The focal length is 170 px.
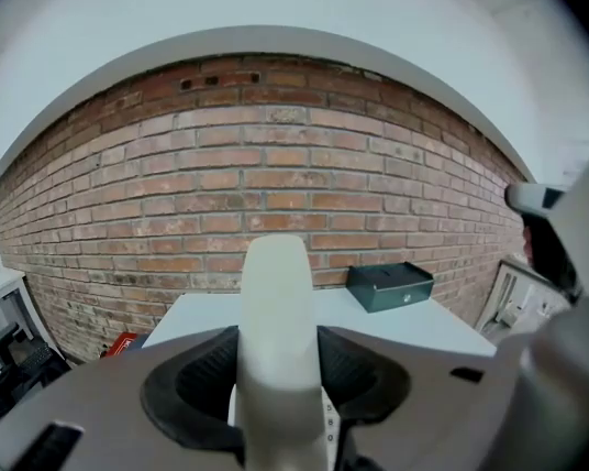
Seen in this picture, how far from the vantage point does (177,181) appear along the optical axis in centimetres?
38.8

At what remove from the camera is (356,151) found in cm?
45.9

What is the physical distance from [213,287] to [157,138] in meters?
0.486

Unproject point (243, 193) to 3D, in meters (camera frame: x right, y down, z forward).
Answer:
(-0.137, -0.116, 0.430)

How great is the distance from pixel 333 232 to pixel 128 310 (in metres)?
0.826

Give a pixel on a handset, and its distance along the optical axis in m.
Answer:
(277,328), 0.083 m

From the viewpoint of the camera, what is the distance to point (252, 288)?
9.6 cm

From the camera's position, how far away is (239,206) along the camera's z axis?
17.14 inches

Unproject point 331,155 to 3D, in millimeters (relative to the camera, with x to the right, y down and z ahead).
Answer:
(107, -227, 450)

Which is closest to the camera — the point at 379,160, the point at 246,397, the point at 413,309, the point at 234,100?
the point at 246,397

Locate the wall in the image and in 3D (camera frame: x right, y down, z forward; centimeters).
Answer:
(256,185), at (-10.1, -13.6, 43.2)

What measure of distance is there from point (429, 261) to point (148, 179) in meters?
1.053

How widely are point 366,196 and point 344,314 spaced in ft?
1.148

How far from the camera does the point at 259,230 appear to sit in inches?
18.08

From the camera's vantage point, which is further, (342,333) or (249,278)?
(249,278)

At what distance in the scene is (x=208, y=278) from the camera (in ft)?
1.513

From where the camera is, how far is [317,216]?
480 millimetres

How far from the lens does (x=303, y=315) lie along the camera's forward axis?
0.091m
